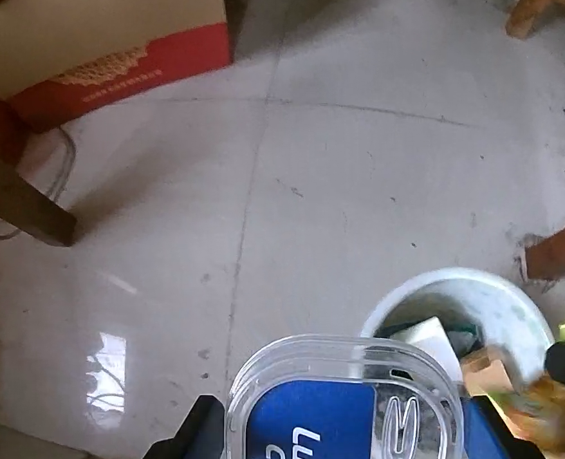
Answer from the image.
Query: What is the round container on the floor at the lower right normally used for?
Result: It is normally used for collecting rubbish.
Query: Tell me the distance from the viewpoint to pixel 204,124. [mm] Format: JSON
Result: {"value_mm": 565}
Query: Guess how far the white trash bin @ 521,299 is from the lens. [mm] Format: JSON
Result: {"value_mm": 282}
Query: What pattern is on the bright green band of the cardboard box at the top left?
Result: The band is red, not green, with a pale gold pattern.
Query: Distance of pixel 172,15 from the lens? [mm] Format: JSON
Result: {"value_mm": 476}
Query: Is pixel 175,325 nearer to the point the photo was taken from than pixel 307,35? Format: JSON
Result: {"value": true}
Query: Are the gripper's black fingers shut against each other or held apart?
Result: Held apart, around a clear container
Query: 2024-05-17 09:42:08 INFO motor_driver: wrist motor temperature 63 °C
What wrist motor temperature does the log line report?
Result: The log line reports a wrist motor temperature of 63 °C.
